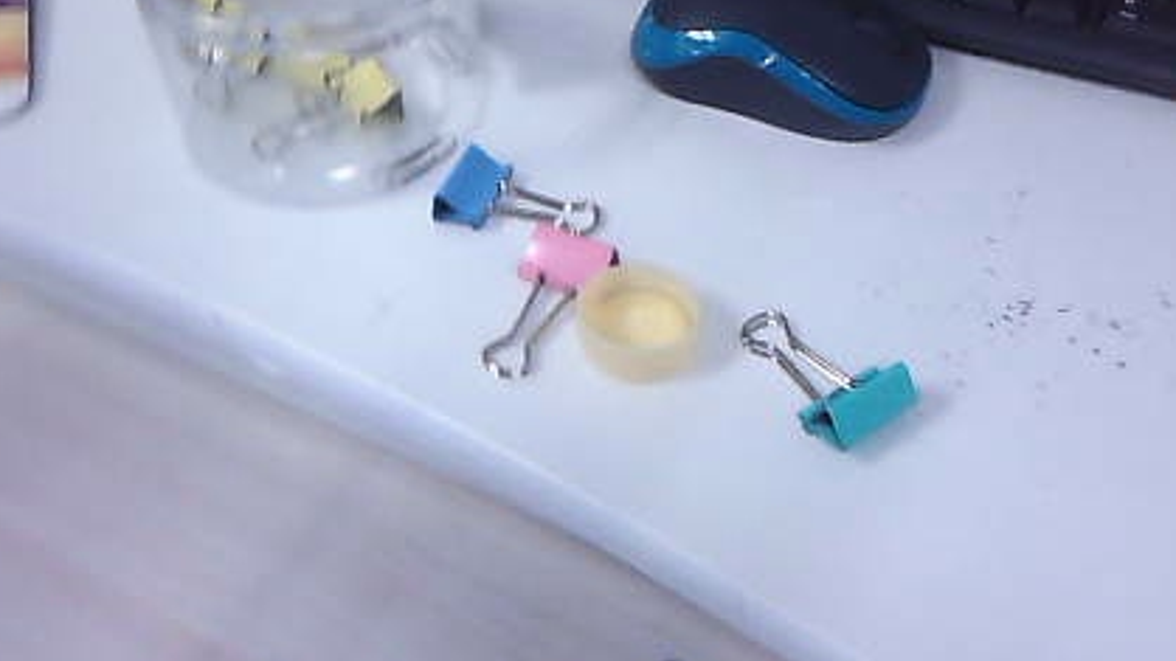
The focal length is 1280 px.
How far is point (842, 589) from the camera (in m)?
0.289
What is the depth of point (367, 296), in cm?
36.3
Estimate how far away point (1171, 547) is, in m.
0.295
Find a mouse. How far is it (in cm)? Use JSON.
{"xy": [789, 49], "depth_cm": 39.3}
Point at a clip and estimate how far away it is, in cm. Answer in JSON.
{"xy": [876, 395], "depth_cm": 31.4}
